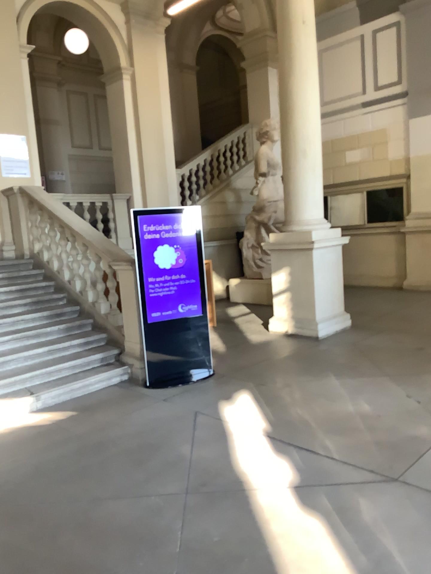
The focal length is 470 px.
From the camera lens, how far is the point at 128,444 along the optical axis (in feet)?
11.4

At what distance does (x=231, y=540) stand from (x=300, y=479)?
67cm

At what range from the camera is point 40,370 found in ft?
15.9

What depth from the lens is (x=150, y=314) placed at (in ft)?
15.9

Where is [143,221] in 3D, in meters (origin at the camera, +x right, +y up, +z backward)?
(-0.73, 0.61, -4.86)

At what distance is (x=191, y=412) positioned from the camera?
4000 mm

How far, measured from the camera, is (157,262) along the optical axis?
15.9 feet

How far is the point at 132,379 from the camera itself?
16.2 ft

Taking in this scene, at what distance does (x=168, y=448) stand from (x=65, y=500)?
804 millimetres

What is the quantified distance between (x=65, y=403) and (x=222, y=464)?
1.95 meters

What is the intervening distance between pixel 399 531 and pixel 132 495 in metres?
1.48

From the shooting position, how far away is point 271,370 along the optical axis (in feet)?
16.3

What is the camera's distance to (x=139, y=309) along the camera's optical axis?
16.0 feet

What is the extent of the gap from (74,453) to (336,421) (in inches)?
77.8

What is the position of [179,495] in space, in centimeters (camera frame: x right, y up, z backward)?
(-21, -126, -276)

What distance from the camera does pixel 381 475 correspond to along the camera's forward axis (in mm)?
2820

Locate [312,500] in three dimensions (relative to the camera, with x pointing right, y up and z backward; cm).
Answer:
(54, -122, -262)

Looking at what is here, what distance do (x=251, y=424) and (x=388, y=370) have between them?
1.78 meters
